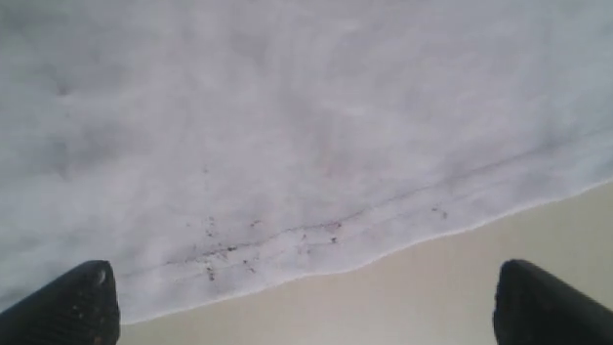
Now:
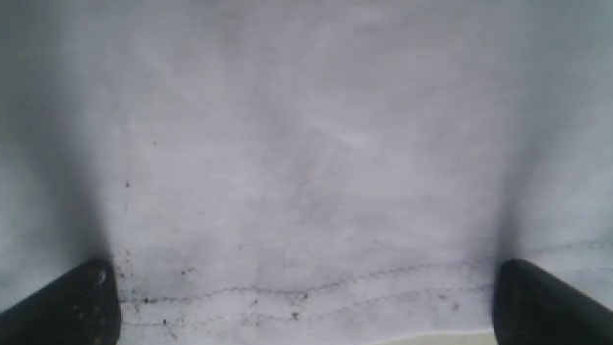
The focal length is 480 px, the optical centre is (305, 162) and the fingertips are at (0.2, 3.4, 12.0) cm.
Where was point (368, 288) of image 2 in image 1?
[382, 212]
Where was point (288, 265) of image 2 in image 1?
[323, 206]
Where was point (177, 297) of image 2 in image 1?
[250, 243]
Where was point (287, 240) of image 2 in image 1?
[320, 189]
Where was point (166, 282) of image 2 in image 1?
[241, 234]
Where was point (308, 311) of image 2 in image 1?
[343, 235]
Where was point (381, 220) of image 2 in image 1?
[384, 163]
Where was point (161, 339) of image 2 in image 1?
[244, 274]
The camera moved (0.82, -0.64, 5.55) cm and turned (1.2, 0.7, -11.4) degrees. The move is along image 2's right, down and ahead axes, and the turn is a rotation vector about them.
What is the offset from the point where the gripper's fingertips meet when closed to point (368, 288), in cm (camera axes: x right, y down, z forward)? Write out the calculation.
Match in image 1: (382, 212)
Lens distortion: small
Without the rotation = (382, 212) rotated by (-1.2, -0.7, 11.4) degrees = (364, 236)
Disparity in y = 236 − 288 = -52 px
Pixels from centre = 236 − 162 = 74 px
Depth = (focal length × move down − pixels from centre × move ahead) / disparity = (480 × (-0.64) − 74 × 5.55) / (-52) = (-307.2 − 410.7) / (-52) = -717.9 / (-52) = 13.8 cm
Right of the camera = (x − centre x) × depth / focal length = (368 − 305) × 13.8 / 480 = 1.8 cm
Down from the camera = (y − centre y) × depth / focal length = (288 − 162) × 13.8 / 480 = 3.6 cm
Offset = (right, down, depth) − fingertips = (1.8, 3.6, 13.8) − (0.2, 3.4, 12.0) = (1.6, 0.2, 1.8) cm
Between the fingers? no
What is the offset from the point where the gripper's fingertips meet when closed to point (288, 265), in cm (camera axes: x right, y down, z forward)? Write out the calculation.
Match in image 1: (323, 206)
Lens distortion: small
Without the rotation = (323, 206) rotated by (-1.2, -0.7, 11.4) degrees = (307, 218)
Disparity in y = 218 − 265 = -47 px
Pixels from centre = 218 − 162 = 56 px
Depth = (focal length × move down − pixels from centre × move ahead) / disparity = (480 × (-0.64) − 56 × 5.55) / (-47) = (-307.2 − 310.8) / (-47) = -618 / (-47) = 13.1 cm
Right of the camera = (x − centre x) × depth / focal length = (288 − 305) × 13.1 / 480 = -0.5 cm
Down from the camera = (y − centre y) × depth / focal length = (265 − 162) × 13.1 / 480 = 2.8 cm
Offset = (right, down, depth) − fingertips = (-0.5, 2.8, 13.1) − (0.2, 3.4, 12.0) = (-0.7, -0.6, 1.1) cm
Between the fingers? maybe
